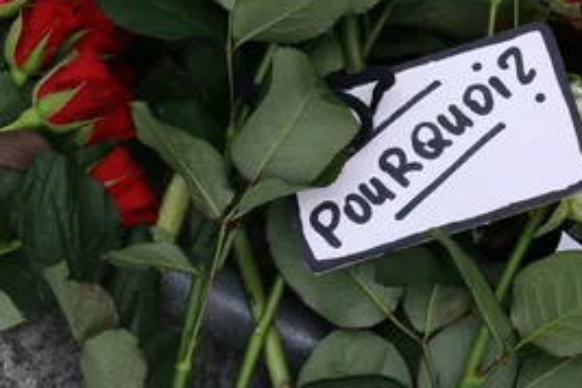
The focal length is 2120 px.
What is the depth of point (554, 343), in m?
0.79
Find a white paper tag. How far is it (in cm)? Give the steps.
Pixel: (452, 151)
Opposite edges: (301, 240), (567, 81)
Apparent span = √((567 − 301)² + (240 − 81)²) = 310 px
True span ≈ 11.7 cm
Depth = focal length × true span ÷ apparent span = 2120 × 11.7 ÷ 310 = 80.0 cm
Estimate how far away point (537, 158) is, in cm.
79.7
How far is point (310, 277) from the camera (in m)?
0.82
